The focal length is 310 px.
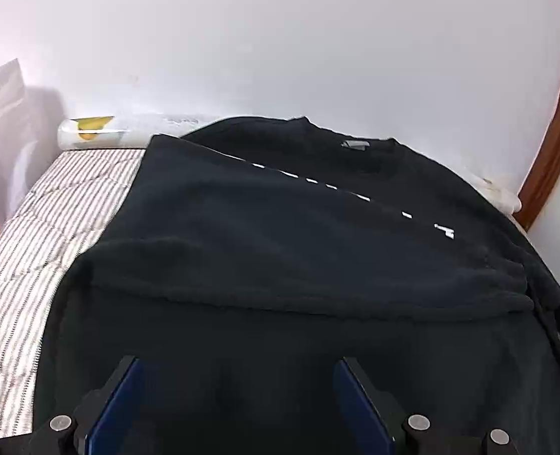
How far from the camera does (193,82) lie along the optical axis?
15.87 inches

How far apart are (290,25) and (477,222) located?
0.396 meters

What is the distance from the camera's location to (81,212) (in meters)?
0.271

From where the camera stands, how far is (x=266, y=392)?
16.6cm

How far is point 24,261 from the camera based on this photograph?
0.208 m

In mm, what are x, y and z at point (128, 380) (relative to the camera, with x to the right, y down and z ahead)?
(-52, 52, 87)

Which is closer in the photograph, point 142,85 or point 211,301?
point 211,301

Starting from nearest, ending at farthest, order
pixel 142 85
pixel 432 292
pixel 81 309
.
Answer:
pixel 81 309 < pixel 432 292 < pixel 142 85

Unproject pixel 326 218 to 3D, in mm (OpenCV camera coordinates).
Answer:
(47, -9, 310)

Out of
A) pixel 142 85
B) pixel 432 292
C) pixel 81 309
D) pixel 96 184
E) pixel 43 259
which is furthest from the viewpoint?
pixel 142 85

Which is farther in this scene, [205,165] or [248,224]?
[205,165]

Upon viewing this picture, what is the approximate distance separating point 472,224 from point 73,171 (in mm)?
565

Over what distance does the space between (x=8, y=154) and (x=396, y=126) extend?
609mm

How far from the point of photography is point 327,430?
0.512 ft

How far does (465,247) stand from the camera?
335 millimetres

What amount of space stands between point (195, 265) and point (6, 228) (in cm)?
23.1

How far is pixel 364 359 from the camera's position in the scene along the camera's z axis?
196 mm

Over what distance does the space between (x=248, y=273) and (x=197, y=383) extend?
0.093 meters

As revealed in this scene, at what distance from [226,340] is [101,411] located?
0.124 metres

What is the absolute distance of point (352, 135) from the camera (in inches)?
19.02

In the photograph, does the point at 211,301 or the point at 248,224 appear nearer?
the point at 211,301

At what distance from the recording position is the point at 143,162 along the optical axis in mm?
330

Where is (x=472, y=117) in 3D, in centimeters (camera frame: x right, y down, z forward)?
(36.9, -22.0, 47.6)
